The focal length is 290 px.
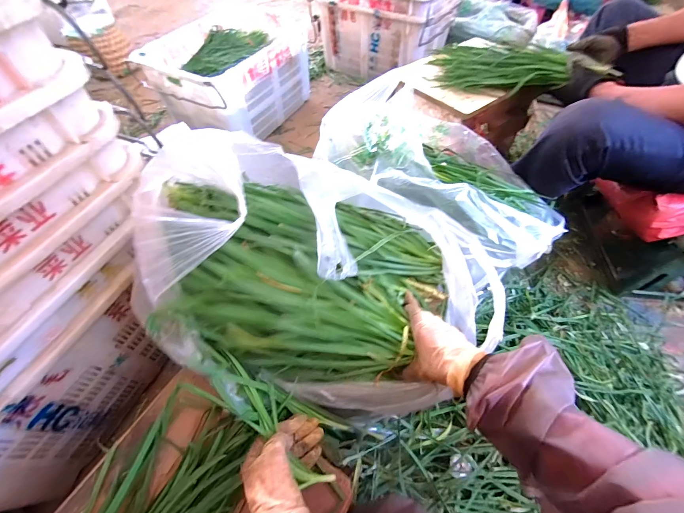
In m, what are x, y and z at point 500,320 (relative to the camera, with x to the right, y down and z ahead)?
(0.213, 0.086, 0.393)

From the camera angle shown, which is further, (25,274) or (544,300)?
(544,300)

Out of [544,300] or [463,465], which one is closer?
[463,465]

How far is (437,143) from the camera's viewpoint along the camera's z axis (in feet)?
2.63

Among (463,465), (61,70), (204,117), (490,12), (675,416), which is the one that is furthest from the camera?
(490,12)

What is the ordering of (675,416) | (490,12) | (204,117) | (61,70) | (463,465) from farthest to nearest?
1. (490,12)
2. (204,117)
3. (675,416)
4. (463,465)
5. (61,70)

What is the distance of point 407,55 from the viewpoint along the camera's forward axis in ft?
4.70

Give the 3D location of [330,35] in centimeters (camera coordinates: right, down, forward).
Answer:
(-6.2, -117.3, 155.0)

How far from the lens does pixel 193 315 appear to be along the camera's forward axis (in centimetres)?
41.2

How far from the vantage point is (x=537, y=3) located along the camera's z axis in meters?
1.59

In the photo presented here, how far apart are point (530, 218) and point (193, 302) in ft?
2.08

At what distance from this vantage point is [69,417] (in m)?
0.58

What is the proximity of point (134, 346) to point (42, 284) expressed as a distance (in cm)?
26.2

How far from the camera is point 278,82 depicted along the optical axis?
127.2 cm

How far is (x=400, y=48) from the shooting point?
1423 millimetres

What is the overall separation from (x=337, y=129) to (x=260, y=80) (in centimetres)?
66.9

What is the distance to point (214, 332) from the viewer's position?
41.7 cm

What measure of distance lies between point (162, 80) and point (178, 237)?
1.04m

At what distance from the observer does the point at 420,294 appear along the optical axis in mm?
463

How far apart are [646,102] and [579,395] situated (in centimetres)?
67.1

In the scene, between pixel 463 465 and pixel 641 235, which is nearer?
pixel 463 465

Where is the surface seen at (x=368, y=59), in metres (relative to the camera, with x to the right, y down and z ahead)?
(0.139, -1.041, 1.541)

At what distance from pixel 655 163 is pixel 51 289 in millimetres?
1190
